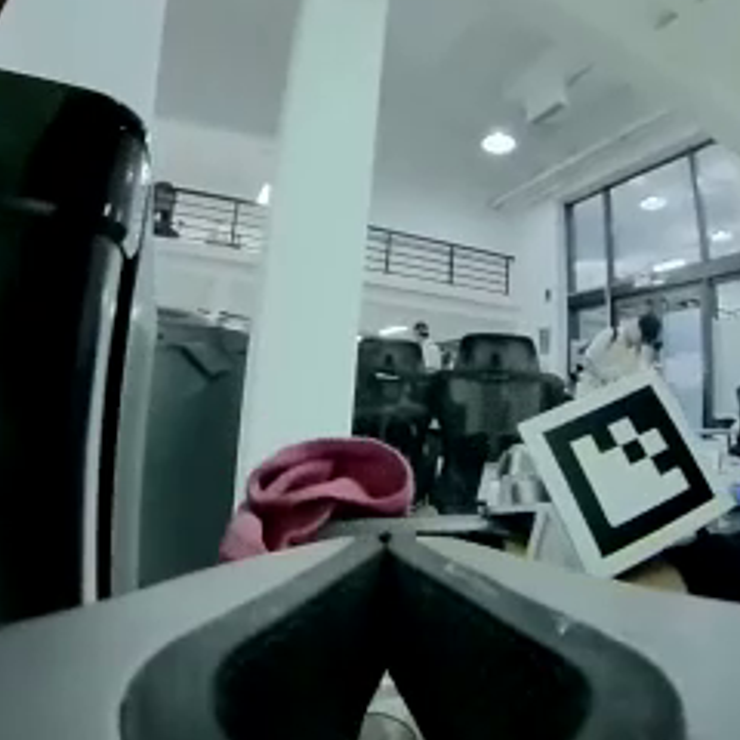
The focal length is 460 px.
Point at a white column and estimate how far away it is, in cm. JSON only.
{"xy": [294, 390], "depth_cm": 95.1}
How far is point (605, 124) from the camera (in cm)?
573.0
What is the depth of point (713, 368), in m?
4.811
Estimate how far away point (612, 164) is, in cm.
638.5
